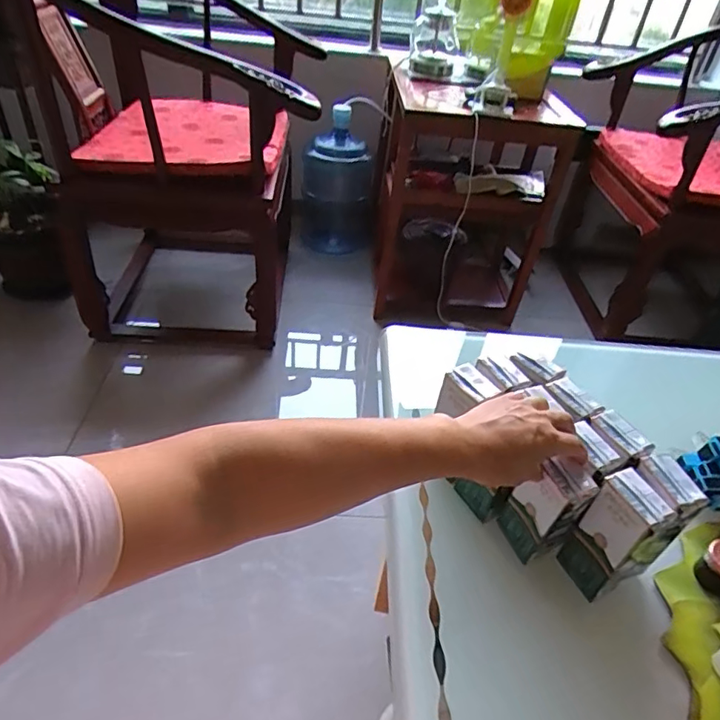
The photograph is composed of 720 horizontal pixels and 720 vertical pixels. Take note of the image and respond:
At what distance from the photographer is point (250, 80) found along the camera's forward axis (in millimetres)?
1117

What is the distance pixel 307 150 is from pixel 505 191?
2.293 ft

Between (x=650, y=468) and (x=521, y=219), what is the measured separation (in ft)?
4.32

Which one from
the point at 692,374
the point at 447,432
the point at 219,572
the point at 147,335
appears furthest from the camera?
the point at 147,335

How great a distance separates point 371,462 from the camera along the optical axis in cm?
36.3

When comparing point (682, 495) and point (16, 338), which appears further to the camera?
point (16, 338)

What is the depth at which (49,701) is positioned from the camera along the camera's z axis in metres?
0.81

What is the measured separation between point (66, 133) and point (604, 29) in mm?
1865

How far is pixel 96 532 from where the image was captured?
241mm

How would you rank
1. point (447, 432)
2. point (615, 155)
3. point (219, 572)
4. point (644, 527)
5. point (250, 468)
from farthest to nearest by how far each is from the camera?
point (615, 155)
point (219, 572)
point (644, 527)
point (447, 432)
point (250, 468)

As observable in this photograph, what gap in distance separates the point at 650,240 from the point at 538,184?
370mm

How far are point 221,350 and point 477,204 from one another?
833mm

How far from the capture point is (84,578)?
0.24 metres

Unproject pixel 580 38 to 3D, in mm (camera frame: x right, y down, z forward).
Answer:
(815, -1191, 2000)

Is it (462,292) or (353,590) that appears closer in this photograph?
(353,590)

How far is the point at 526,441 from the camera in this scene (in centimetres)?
44.0

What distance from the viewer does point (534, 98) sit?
1.48 metres

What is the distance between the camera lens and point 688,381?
0.91 metres

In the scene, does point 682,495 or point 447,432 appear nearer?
point 447,432

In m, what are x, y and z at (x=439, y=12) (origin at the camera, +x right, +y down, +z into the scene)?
(0.256, -1.117, 1.739)

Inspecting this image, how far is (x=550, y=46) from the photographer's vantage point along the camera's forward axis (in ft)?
6.70

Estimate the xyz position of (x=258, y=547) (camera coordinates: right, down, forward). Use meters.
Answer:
(-0.196, 0.360, 1.040)

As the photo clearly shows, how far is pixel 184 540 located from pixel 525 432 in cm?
28.1
